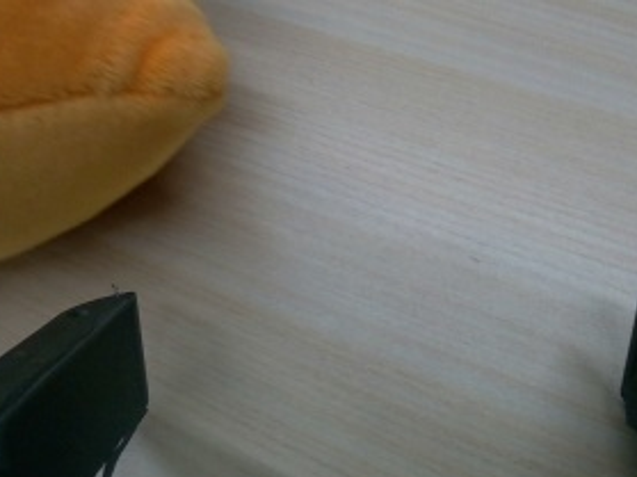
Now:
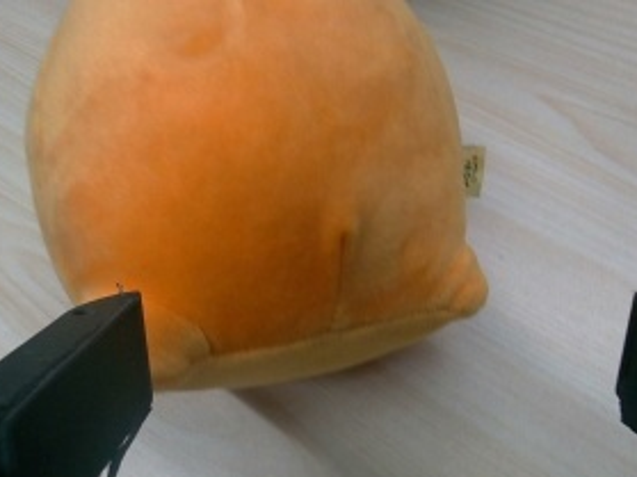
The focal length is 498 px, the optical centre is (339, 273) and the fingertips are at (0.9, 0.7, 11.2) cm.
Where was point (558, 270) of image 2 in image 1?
[393, 85]
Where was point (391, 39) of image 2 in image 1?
out of view
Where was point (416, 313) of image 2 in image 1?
[73, 97]
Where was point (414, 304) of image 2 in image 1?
[55, 73]
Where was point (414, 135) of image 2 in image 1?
out of view
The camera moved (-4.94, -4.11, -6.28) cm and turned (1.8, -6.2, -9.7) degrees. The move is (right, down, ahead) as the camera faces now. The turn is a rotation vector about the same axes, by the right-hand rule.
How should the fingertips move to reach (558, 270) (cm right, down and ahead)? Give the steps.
Match in image 1: (393, 85)
Lens distortion: small
With the camera's turn undone = (393, 85) rotated by (-1.8, 6.2, 9.7) degrees = (477, 115)
Disparity in y = 115 - 270 = -155 px
Pixels from centre = 115 - 273 = -158 px
Depth = (focal length · move down - pixels from centre · move ahead) / disparity = (498 · (-4.11) - (-158) · (-6.28)) / (-155) = (-2046.78 - 992.24) / (-155) = -3039.02 / (-155) = 19.6 cm
Right of the camera = (x - centre x) · depth / focal length = (558 - 339) · 19.6 / 498 = 8.6 cm
Down from the camera = (y - centre y) · depth / focal length = (270 - 273) · 19.6 / 498 = -0.1 cm
Offset = (right, down, depth) - fingertips = (8.6, -0.1, 19.6) - (0.9, 0.7, 11.2) = (7.7, -0.8, 8.4) cm
Is that point where the fingertips would close? no
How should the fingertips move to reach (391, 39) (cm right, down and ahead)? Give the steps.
Match in image 1: out of view, so can't triangulate
Estimated depth ≈ 12.3 cm
Right of the camera = (x - centre x) · depth / focal length = (391 - 339) · 12.3 / 498 = 1.3 cm
Down from the camera = (y - centre y) · depth / focal length = (39 - 273) · 12.3 / 498 = -5.8 cm
Offset = (right, down, depth) - fingertips = (1.3, -5.8, 12.3) - (0.9, 0.7, 11.2) = (0.4, -6.5, 1.1) cm
Is that point where the fingertips would close? no
